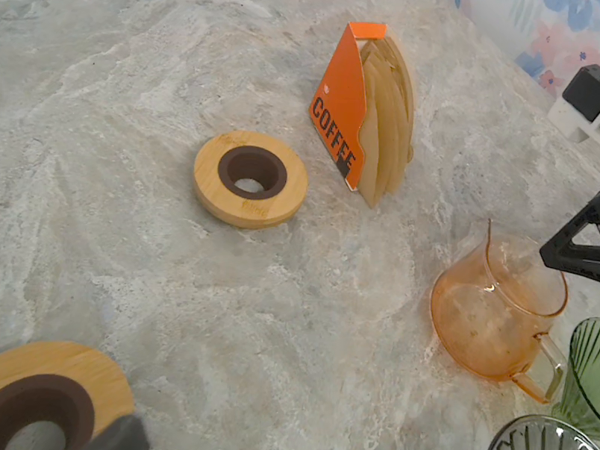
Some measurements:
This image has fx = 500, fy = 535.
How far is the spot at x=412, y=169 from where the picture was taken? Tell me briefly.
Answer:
55.6 cm from the camera.
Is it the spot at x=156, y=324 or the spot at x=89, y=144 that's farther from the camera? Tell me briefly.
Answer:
The spot at x=89, y=144, by depth.
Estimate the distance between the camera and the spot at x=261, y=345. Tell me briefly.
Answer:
It's roughly 40.5 cm from the lens.
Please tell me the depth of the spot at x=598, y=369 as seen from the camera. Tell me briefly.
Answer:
It's roughly 38.4 cm from the lens.
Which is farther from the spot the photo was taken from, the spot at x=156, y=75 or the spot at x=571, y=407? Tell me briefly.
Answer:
The spot at x=156, y=75 is further.
